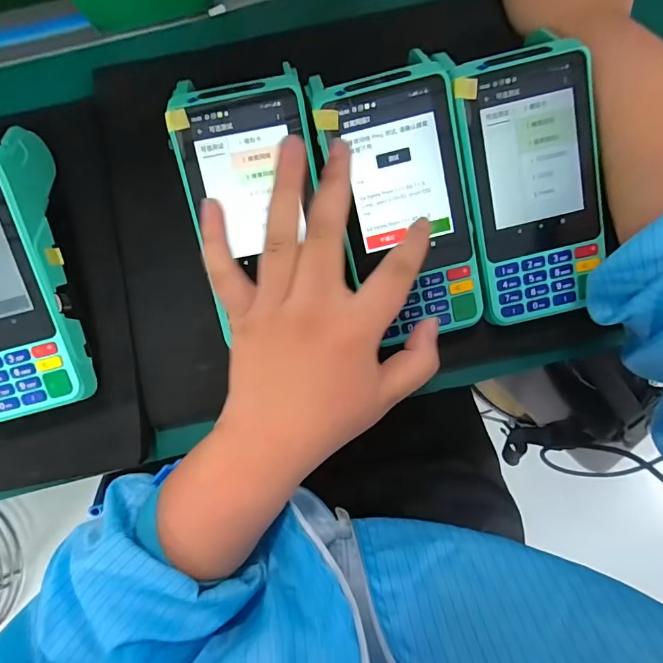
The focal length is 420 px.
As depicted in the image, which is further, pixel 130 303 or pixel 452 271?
pixel 130 303

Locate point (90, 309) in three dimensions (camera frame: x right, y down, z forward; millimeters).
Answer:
(-160, -15, 282)

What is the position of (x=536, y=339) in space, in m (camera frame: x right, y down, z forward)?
(0.136, 0.006, 0.283)

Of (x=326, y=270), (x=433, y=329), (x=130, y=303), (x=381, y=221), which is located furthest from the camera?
(x=130, y=303)

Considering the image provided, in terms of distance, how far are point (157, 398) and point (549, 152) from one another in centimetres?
28.5

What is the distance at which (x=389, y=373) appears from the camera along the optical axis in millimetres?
211

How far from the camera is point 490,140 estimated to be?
0.235 metres

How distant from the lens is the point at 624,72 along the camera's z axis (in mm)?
239

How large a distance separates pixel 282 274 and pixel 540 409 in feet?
1.652

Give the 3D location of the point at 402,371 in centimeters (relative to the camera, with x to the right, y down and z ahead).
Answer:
(3.5, 2.0, 21.3)

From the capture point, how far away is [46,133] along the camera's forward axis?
11.19 inches

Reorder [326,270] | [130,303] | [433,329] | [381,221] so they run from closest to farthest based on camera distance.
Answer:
1. [326,270]
2. [433,329]
3. [381,221]
4. [130,303]

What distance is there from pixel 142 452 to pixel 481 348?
230mm

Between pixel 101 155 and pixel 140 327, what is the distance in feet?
0.392

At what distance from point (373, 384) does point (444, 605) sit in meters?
0.106

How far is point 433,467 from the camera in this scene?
42.5 cm

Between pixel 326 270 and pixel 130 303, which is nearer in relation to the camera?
pixel 326 270

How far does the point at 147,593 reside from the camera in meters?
0.214

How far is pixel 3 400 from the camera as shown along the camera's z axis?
0.818ft

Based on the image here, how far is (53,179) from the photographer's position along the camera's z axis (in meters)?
0.279

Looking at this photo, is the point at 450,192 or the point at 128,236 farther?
the point at 128,236

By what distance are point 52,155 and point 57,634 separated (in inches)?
11.08

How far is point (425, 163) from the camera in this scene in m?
0.236
